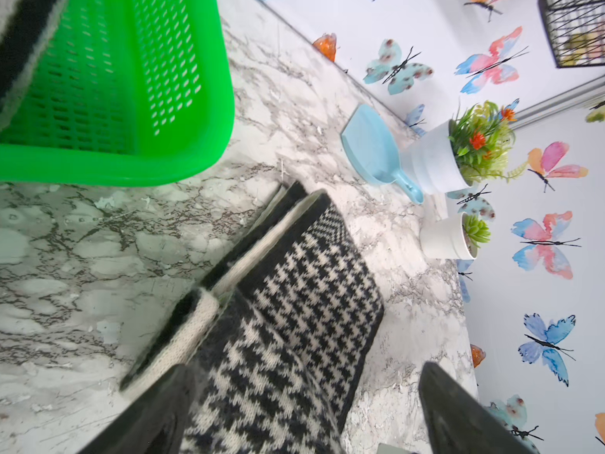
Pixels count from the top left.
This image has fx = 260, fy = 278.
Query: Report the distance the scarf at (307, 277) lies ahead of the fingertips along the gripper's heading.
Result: Approximately 16.7 cm
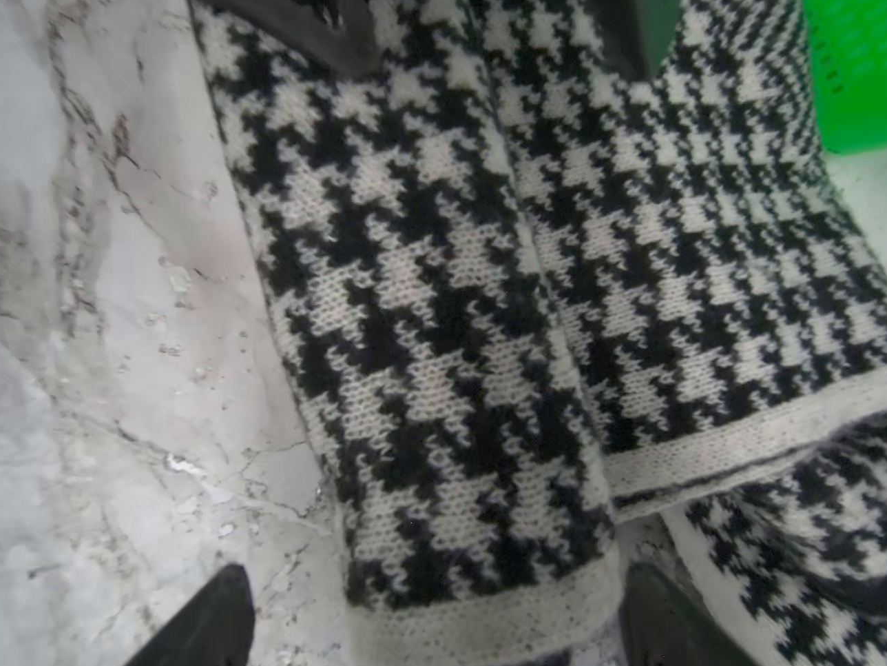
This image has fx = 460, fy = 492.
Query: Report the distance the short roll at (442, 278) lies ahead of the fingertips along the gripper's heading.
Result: Approximately 5.0 cm
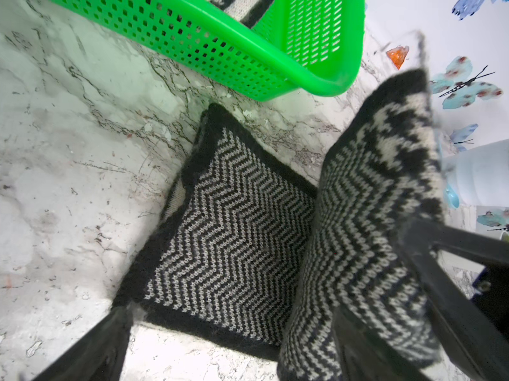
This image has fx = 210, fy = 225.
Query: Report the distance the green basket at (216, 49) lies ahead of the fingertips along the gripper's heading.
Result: Approximately 15.4 cm
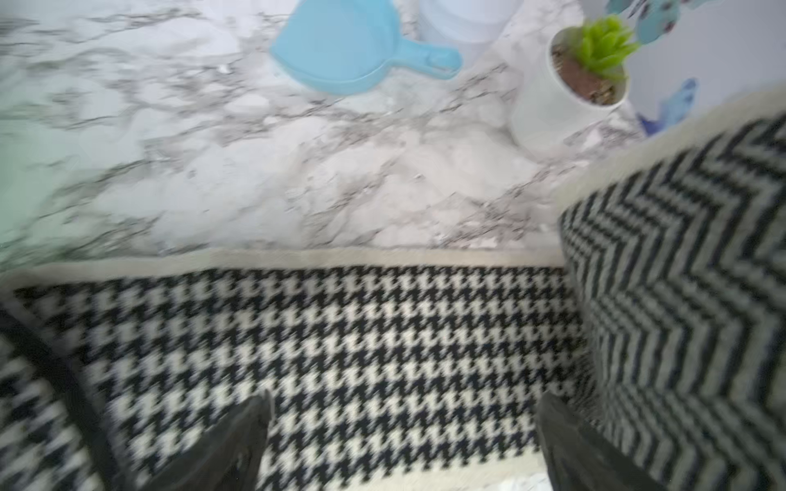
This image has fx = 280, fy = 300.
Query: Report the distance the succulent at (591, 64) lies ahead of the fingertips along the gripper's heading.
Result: Approximately 24.1 cm
